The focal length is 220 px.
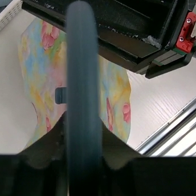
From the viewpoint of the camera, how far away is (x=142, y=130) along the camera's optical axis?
1.668 ft

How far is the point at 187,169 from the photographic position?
0.037 metres

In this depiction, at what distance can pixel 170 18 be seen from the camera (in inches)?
4.45

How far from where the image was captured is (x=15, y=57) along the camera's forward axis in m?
0.480

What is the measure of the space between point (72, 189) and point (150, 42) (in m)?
0.076

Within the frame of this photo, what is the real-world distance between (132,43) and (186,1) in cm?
3.2

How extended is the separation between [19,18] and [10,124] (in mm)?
233

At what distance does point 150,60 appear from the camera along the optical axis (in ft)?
0.432

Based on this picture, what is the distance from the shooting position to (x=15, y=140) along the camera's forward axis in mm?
477

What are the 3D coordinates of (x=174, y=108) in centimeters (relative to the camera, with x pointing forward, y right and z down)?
(51.7, 17.0, 2.2)

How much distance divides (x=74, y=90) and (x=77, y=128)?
0.012 metres

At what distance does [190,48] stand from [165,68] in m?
0.029

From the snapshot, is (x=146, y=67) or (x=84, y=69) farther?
(x=146, y=67)

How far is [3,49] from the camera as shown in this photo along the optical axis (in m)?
0.478

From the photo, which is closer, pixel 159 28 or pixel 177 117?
pixel 159 28

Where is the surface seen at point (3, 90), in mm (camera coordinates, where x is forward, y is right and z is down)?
(476, -205, -15)

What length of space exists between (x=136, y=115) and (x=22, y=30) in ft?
1.025

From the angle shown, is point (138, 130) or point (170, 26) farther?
point (138, 130)

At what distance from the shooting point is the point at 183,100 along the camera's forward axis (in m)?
0.520

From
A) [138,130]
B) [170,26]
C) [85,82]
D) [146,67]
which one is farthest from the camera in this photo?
[138,130]

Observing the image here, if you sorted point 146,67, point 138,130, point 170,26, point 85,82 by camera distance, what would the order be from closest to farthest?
point 85,82 → point 170,26 → point 146,67 → point 138,130

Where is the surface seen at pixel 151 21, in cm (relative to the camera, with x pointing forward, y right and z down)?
(11.9, 2.8, -4.0)

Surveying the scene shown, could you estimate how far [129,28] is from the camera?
0.370 feet
